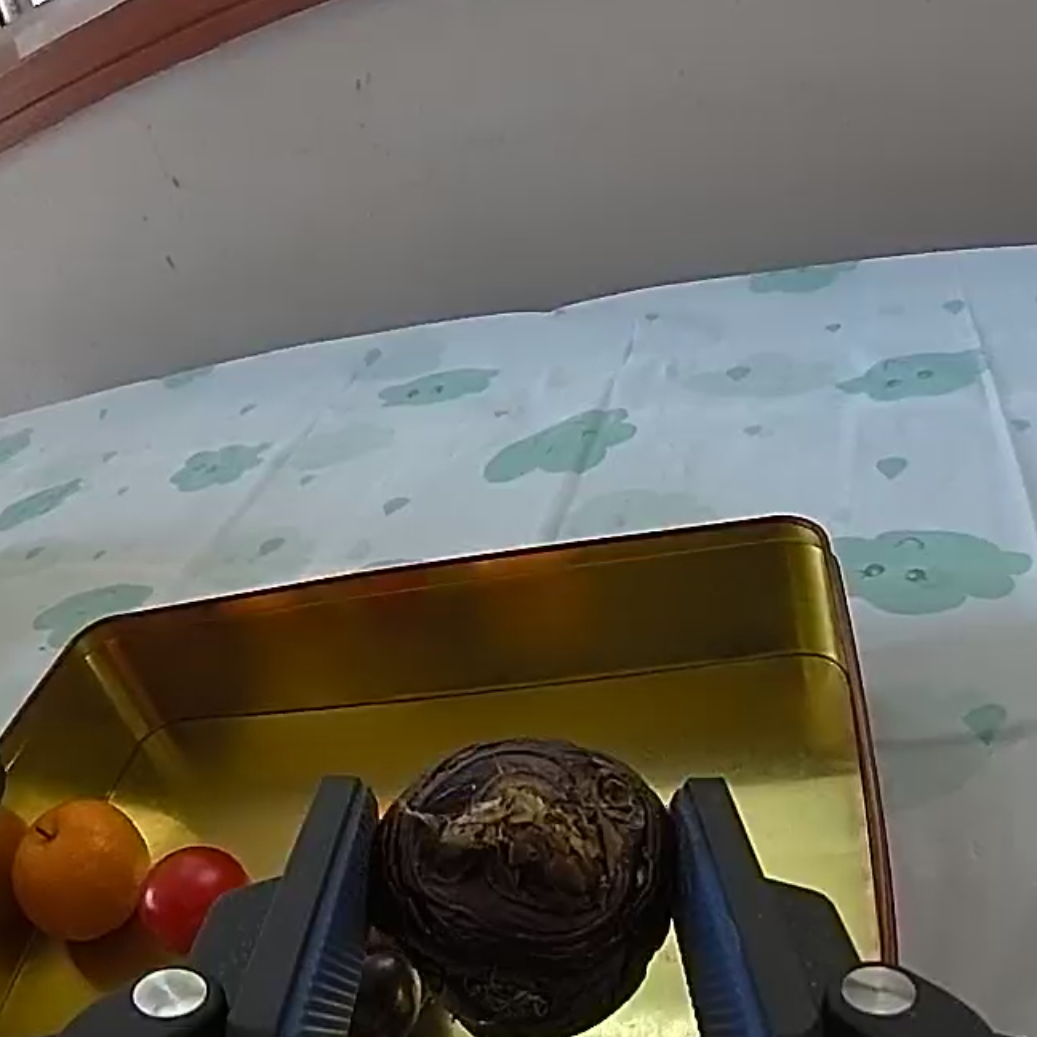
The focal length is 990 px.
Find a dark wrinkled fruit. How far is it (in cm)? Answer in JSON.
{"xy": [522, 864], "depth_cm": 10.5}
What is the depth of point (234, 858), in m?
0.243
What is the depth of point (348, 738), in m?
0.299
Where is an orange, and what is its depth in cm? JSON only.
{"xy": [77, 871], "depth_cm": 24.1}
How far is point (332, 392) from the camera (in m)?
0.554
